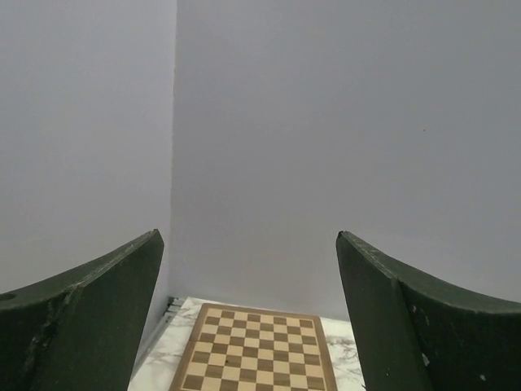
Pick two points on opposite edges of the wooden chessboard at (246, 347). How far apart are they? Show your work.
Actual size ≈ 29.0 cm
Edges: (186, 347), (326, 347)
Size in pixels = 326 - 186 = 140 px
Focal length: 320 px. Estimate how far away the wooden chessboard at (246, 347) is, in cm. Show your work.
Distance = focal length × actual size / size in pixels = 320 × 29.0 / 140 = 66.3 cm
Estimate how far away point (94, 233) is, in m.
0.489
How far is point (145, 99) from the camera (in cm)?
60.4
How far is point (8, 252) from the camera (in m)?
0.338
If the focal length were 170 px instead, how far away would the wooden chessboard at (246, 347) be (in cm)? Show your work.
Distance = focal length × actual size / size in pixels = 170 × 29.0 / 140 = 35.2 cm
